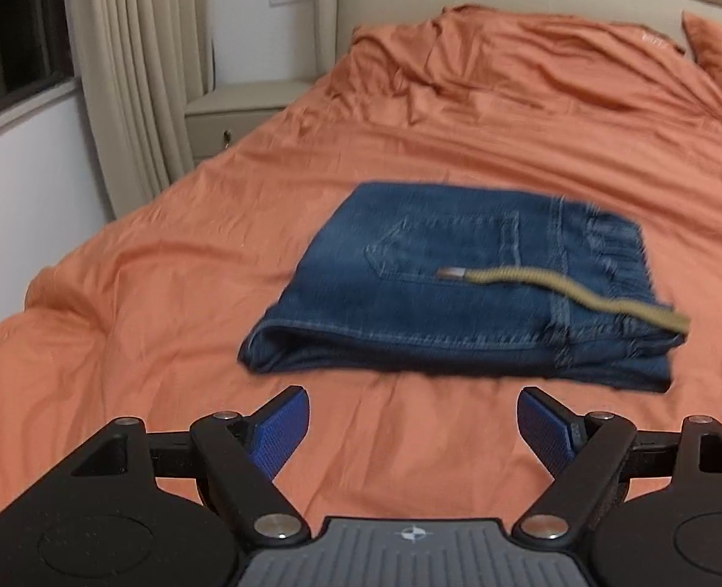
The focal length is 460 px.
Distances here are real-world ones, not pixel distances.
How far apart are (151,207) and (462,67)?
74.9 centimetres

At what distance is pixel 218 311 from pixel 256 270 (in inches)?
2.52

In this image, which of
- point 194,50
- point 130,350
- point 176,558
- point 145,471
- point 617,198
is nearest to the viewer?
point 176,558

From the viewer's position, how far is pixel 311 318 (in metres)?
0.35

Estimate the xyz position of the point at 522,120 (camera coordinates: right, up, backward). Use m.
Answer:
(0.290, 0.319, -0.760)

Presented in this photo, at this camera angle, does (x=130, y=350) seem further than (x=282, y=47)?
No

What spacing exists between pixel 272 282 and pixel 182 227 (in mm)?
162

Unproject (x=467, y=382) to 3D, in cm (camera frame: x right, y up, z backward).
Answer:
(7.7, -6.5, -32.3)

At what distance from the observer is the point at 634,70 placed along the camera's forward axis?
0.83 meters

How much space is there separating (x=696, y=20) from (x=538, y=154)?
0.95m

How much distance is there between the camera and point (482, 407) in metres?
0.30

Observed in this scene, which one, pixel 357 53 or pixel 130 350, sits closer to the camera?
pixel 130 350

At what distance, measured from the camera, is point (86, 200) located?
1212 mm

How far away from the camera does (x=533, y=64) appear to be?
2.880ft

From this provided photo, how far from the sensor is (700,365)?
0.31 meters

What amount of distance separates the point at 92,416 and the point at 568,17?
1.29 m

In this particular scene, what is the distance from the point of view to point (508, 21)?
0.93 metres

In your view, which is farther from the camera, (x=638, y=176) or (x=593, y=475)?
(x=638, y=176)

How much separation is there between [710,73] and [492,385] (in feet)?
4.12

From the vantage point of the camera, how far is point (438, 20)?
1.02 metres

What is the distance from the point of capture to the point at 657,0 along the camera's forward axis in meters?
0.94

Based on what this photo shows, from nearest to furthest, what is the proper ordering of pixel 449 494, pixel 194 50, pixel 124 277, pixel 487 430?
pixel 449 494 < pixel 487 430 < pixel 124 277 < pixel 194 50

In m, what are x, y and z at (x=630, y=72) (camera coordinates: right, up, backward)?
(0.612, 0.517, -0.833)
